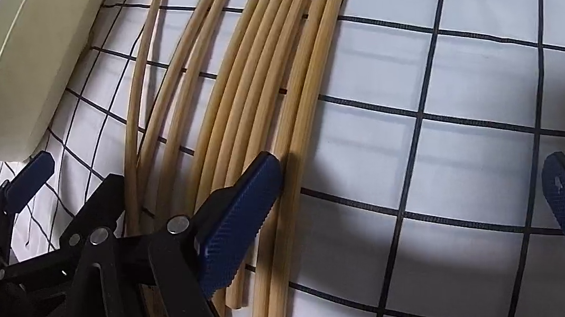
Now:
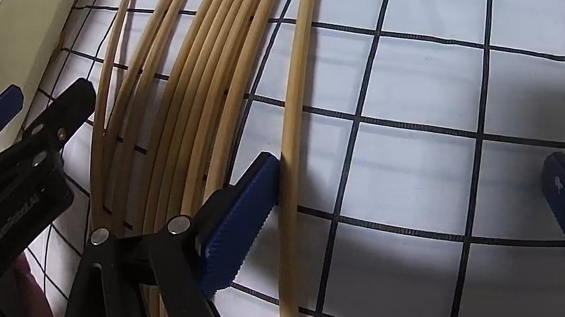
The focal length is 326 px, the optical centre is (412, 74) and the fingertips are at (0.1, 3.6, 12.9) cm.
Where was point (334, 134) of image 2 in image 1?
[398, 131]
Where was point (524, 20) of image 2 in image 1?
out of view
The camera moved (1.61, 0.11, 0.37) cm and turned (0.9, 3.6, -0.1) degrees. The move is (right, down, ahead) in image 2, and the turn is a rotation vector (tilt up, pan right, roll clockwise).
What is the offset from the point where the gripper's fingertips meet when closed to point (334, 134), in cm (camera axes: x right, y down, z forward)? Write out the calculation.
In image 1: (398, 131)
Lens distortion: small
Corrected for the turn = (398, 131) rotated by (-0.9, -3.6, 0.1) degrees = (377, 137)
Disparity in x = 377 - 334 = 43 px
Pixels from centre = 377 - 412 = -35 px
Depth = (focal length × move right - pixels from centre × move ahead) / disparity = (326 × 1.61 - (-35) × 0.37) / 43 = (524.86 - (-12.95)) / 43 = 537.81 / 43 = 12.5 cm
Right of the camera = (x - centre x) × depth / focal length = (334 - 412) × 12.5 / 326 = -3.0 cm
Down from the camera = (y - centre y) × depth / focal length = (134 - 74) × 12.5 / 326 = 2.3 cm
Offset = (right, down, depth) - fingertips = (-3.0, 2.3, 12.5) - (0.1, 3.6, 12.9) = (-3.1, -1.3, -0.4) cm
Between the fingers? maybe
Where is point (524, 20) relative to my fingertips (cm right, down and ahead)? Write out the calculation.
In image 1: out of view, so can't triangulate
Depth ≈ 14.0 cm
Right of the camera ≈ 5.1 cm
Down from the camera ≈ -2.5 cm
Offset = (right, down, depth) - fingertips = (5.1, -2.5, 14.0) - (0.1, 3.6, 12.9) = (5.0, -6.1, 1.1) cm
Between the fingers? no
